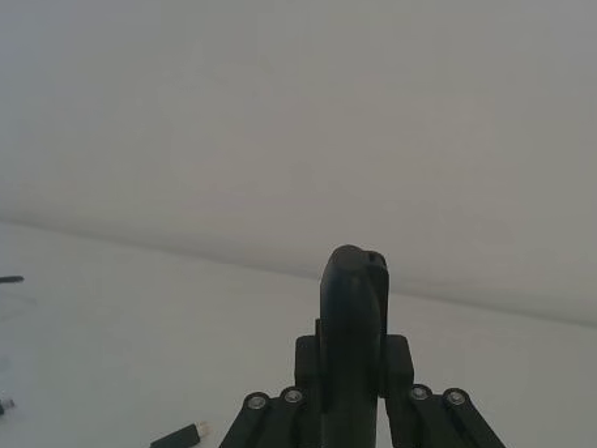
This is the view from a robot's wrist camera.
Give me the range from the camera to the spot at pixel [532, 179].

442 mm.

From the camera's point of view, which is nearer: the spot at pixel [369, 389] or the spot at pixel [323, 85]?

The spot at pixel [369, 389].

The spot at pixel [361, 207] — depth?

519 mm.

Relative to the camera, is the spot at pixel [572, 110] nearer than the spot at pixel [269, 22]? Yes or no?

Yes.

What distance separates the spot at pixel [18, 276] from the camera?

531 mm.

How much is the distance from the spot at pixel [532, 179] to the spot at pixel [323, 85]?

209 mm.

